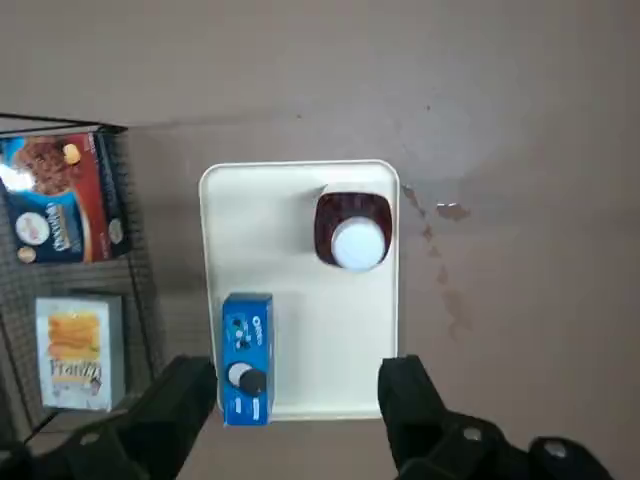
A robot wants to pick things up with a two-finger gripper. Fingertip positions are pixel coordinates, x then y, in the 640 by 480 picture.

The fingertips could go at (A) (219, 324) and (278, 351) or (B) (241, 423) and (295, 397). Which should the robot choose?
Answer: A

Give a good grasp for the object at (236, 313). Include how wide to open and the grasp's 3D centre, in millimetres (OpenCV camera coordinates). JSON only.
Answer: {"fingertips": [[220, 357], [278, 358]], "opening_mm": 81, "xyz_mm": [-103, 160, 541]}

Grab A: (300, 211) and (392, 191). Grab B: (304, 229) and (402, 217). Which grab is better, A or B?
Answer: B

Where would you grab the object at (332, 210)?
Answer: [[299, 237], [408, 240]]

